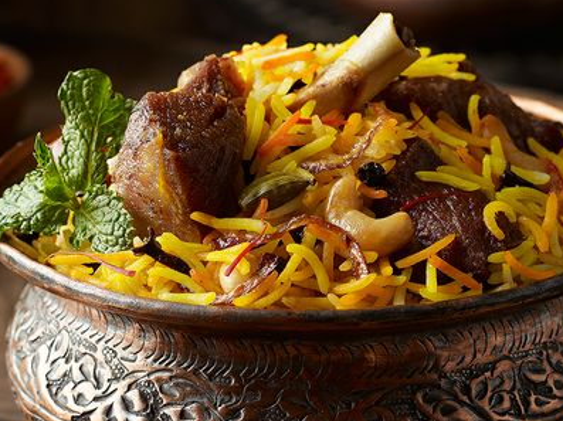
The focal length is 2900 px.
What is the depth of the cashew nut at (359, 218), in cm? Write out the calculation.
Endpoints: (330, 187), (407, 246)
Physical size ≈ 2.2 cm
Size in the image = sqrt((407 - 330)^2 + (246 - 187)^2) = 97 px
Distance from the camera = focal length * physical size / size in the image = 2900 * 2.2 / 97 = 65.8 cm
